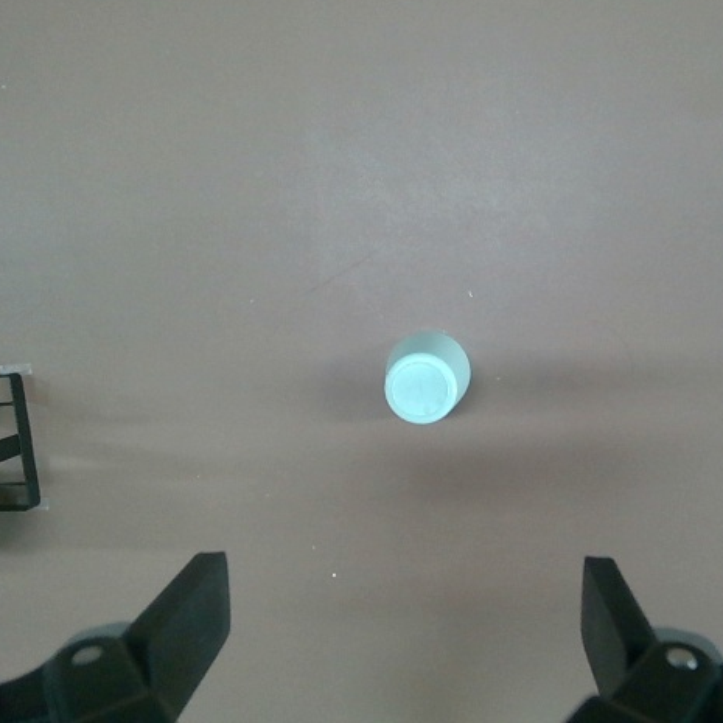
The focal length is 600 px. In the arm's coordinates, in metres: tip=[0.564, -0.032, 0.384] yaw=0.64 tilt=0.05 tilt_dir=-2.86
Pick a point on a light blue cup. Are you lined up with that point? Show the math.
Light blue cup: pixel (428, 372)
Going straight down, the gripper lands at: (451, 390)
Offset right in the picture ≈ -0.017 m
Offset up in the picture ≈ 0.014 m
Picture right, in the arm's axes = (cos(yaw), sin(yaw)) = (cos(0.64), sin(0.64)) = (0.802, 0.597)
Picture up, in the arm's axes = (-sin(yaw), cos(yaw)) = (-0.597, 0.802)
Move = offset right * picture right + offset up * picture up = -0.017 * (0.802, 0.597) + 0.014 * (-0.597, 0.802) = (-0.022, 0.001) m
Target = tip + move = (0.564, -0.032) + (-0.022, 0.001) = (0.542, -0.031) m
Length of the move = sqrt((-0.022)^2 + 0.001^2) = 0.022 m
Lined up (within 0.02 m)? 0.022 >= 0.02, so no
